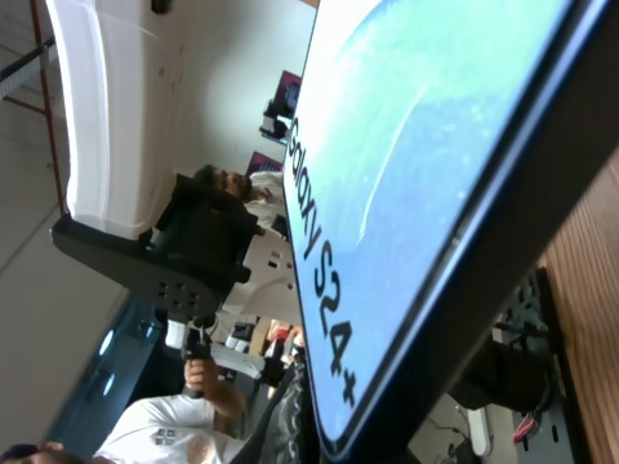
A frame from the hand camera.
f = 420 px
Input: Please report the distance between the lens and the spot at pixel (244, 34). Give it in metres. A rough figure will do. Digits only.
Output: 3.5
Input: Please report the distance between the lens and the spot at pixel (206, 129). Give it in metres. A rough figure will do. Digits only.
Output: 3.7
Input: Please report the distance between the lens and the spot at pixel (586, 241). Give it in metres. A rough figure will do. Digits only.
Output: 0.5
Input: Please report the distance between the lens and the spot at pixel (38, 147). Give it in metres. A rough figure will do. Digits only.
Output: 3.8
Input: Please report the distance between the lens and the spot at pixel (161, 375). Give it in metres. A rough figure will do. Digits only.
Output: 4.0
Input: Please report the distance between the lens and the spot at pixel (259, 232). Give it in metres. A rough figure will do. Digits only.
Output: 0.4
Input: Please report the distance between the lens and the spot at pixel (99, 306). Give it in metres. A rough figure will do. Digits only.
Output: 4.2
